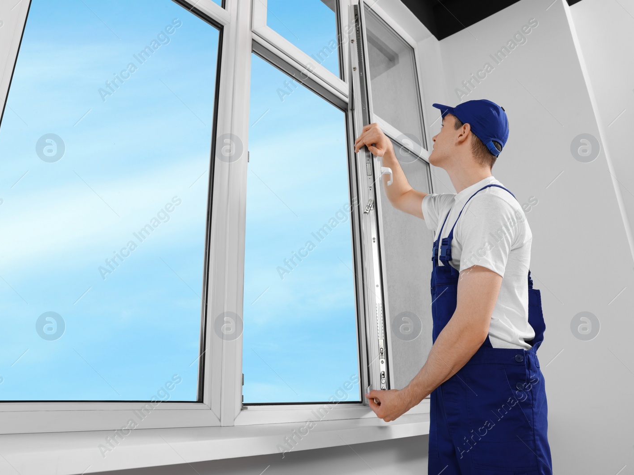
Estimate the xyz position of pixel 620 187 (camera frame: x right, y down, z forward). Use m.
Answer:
(1.62, -0.27, 2.44)

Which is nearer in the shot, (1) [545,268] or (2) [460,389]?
(2) [460,389]

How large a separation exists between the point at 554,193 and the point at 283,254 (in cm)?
164

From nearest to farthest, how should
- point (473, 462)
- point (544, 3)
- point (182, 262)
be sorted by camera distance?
1. point (473, 462)
2. point (182, 262)
3. point (544, 3)

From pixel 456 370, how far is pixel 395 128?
6.11ft

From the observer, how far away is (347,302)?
1961mm

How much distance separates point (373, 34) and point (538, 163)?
49.8 inches

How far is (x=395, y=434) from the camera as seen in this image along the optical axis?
1.55 meters

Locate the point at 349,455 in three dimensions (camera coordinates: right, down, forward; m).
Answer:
(0.11, 0.69, 1.46)

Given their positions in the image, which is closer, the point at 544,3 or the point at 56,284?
the point at 56,284

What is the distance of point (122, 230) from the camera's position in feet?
4.12

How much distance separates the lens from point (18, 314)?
39.6 inches

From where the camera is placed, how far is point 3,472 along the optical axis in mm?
726

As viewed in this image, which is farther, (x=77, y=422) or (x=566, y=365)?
(x=566, y=365)

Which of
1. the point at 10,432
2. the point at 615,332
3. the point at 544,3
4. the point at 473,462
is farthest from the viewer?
the point at 544,3

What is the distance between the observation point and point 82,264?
1149mm

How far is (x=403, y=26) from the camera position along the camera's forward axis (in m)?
3.06

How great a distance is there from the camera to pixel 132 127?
4.55 ft

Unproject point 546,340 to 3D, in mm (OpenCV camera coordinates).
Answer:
(1179, 532, 2358)

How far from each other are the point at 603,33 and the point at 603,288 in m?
1.56

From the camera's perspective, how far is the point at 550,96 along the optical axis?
8.63 ft

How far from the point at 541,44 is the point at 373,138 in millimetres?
1807

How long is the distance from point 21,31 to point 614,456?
8.90 ft
